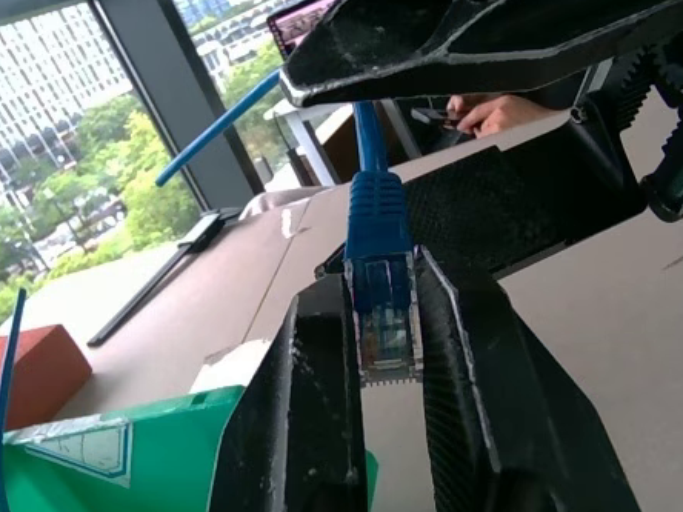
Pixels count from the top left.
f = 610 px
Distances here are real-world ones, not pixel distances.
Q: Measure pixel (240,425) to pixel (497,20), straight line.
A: 56 millimetres.
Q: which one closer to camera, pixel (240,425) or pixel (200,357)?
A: Pixel (240,425).
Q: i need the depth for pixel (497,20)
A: 74 millimetres.
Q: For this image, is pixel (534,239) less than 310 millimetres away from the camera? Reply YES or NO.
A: YES.
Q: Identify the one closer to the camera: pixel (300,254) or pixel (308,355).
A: Pixel (308,355).
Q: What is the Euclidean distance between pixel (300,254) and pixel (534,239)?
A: 426 millimetres.
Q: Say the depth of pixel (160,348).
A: 499 millimetres.
